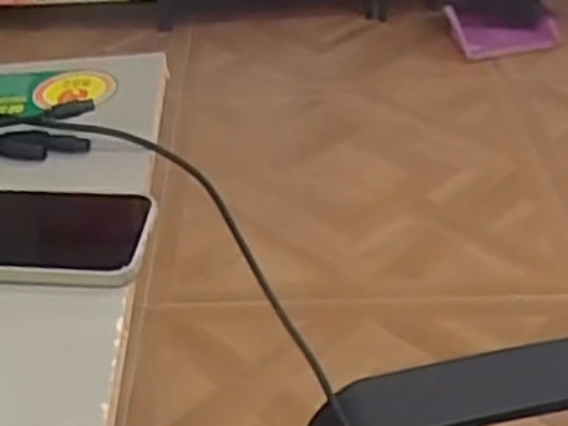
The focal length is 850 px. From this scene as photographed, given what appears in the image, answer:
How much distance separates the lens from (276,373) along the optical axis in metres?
1.324

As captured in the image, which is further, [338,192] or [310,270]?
[338,192]

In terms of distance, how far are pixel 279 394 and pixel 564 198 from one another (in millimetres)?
732

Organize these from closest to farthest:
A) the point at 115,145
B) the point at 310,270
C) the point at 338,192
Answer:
the point at 115,145 < the point at 310,270 < the point at 338,192

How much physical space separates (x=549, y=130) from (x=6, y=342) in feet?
5.375

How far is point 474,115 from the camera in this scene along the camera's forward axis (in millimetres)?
1930

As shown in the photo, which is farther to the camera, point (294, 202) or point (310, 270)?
point (294, 202)

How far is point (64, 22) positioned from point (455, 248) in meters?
1.370

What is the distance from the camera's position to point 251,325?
1.412 metres

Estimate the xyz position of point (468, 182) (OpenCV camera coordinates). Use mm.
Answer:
(357, -62, 1710)

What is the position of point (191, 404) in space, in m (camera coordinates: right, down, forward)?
(-0.143, 0.292, 1.295)

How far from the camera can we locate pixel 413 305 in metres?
1.466

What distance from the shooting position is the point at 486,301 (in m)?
1.459

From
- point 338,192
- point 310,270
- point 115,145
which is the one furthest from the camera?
point 338,192

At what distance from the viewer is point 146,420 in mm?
1266

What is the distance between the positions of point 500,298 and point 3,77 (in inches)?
40.94

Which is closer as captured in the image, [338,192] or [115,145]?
[115,145]

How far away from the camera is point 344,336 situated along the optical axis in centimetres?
143.6

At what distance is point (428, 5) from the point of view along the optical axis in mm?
2285

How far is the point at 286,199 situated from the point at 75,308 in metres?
1.278

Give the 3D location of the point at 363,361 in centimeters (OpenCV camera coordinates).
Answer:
(12.8, 24.4, 142.4)

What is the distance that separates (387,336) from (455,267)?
0.600 feet

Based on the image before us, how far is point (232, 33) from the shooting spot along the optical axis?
2.259 meters
